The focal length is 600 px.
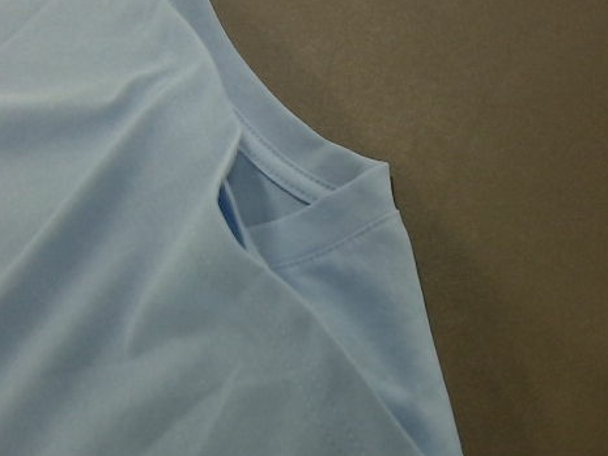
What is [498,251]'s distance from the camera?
0.627 feet

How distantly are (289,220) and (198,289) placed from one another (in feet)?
0.13

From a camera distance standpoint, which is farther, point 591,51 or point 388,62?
point 388,62

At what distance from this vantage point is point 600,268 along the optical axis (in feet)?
0.59

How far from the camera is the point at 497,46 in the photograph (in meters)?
0.22

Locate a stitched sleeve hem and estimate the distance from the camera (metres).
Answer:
[319,217], 0.211 metres

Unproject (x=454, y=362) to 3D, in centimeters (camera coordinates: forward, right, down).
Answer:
(18.2, 4.6, 4.1)

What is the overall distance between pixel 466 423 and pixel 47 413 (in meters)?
0.14

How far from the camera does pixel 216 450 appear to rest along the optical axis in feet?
0.62

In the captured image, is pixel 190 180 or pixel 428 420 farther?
pixel 190 180

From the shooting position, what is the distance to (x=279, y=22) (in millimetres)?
254

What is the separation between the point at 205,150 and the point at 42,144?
0.241 feet

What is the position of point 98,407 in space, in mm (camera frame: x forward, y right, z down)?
(206, -68, 60)

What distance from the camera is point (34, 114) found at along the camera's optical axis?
263mm

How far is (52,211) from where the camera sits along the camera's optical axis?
244mm

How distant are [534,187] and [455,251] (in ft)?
0.11

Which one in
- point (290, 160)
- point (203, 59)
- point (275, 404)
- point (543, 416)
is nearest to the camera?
point (543, 416)

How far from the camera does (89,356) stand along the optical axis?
214mm
